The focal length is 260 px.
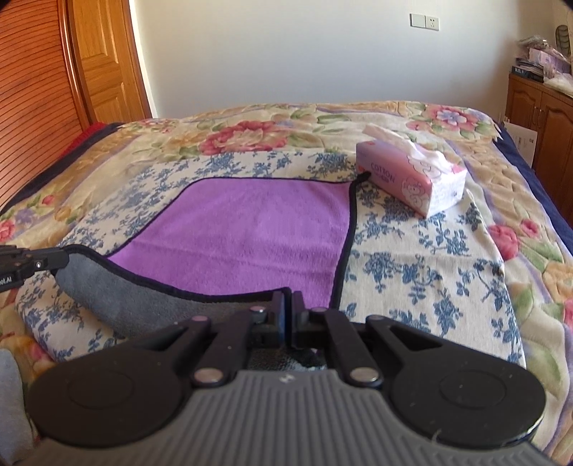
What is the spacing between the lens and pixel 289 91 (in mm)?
1517

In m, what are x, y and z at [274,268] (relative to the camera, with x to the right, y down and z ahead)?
(-0.013, 0.035, 0.271)

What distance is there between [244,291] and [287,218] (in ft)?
0.405

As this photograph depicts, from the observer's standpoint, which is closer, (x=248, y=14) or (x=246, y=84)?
(x=248, y=14)

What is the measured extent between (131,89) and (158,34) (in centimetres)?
46.1

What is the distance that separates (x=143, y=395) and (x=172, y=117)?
219.1cm

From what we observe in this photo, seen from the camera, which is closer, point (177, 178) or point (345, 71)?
point (177, 178)

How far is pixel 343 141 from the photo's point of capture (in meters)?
0.594

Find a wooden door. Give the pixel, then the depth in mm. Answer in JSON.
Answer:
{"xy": [100, 57], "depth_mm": 1130}

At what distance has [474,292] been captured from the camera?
0.219 m

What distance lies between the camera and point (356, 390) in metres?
0.050

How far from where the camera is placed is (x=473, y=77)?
1.099 metres

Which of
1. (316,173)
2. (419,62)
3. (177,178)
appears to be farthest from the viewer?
(419,62)

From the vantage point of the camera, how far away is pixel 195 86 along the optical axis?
160.8 centimetres

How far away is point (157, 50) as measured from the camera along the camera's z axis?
1.437 meters

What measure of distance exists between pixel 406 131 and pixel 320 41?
3.512ft

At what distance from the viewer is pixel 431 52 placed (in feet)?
3.628

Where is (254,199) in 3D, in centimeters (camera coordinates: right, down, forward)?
(-4.9, -5.2, 38.6)
